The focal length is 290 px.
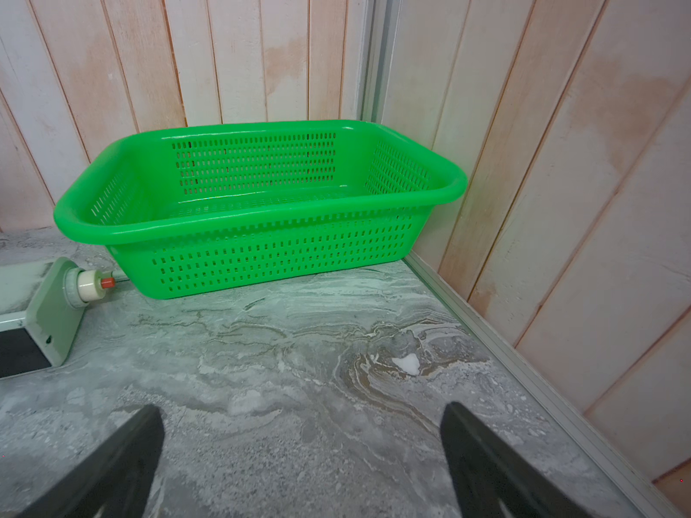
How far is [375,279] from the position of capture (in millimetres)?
326

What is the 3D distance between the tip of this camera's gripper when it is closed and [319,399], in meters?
0.127

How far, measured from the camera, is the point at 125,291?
26.8 cm

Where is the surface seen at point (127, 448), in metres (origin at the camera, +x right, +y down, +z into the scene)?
(-0.057, 0.046, 0.069)

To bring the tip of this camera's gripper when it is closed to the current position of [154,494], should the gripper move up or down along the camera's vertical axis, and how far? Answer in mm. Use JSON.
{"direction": "down", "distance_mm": 78}

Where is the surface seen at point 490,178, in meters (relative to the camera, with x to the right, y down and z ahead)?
(0.150, -0.080, 0.333)

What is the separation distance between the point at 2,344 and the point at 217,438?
6.35 inches

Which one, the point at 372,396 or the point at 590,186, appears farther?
the point at 590,186

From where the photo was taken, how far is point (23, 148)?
32.3cm

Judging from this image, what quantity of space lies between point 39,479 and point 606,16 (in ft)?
1.528

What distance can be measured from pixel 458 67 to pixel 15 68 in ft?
1.704

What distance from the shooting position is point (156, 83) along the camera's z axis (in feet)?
1.182

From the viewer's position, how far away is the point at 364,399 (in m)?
0.219

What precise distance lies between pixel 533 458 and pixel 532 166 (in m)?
0.222

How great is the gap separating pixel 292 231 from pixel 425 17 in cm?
31.7

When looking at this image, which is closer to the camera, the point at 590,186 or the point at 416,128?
the point at 590,186

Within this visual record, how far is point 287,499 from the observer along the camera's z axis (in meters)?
0.165

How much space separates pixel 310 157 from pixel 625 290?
375 millimetres

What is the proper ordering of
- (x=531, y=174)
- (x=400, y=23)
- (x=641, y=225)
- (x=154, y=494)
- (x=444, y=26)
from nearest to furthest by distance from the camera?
1. (x=154, y=494)
2. (x=641, y=225)
3. (x=531, y=174)
4. (x=444, y=26)
5. (x=400, y=23)

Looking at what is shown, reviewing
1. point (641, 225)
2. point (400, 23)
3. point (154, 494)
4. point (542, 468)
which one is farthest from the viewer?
point (400, 23)

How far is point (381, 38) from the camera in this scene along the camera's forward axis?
424 mm

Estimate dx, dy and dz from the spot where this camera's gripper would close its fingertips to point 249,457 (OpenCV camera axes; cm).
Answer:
(-4.8, 6.8, 8.3)

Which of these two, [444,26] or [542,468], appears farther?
[444,26]

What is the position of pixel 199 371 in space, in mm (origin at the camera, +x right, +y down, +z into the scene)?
(-116, 83, 215)

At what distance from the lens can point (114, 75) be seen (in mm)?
336

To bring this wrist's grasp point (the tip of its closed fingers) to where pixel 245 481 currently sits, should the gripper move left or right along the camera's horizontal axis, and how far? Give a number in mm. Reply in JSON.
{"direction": "left", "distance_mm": 47}

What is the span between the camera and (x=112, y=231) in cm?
18.7
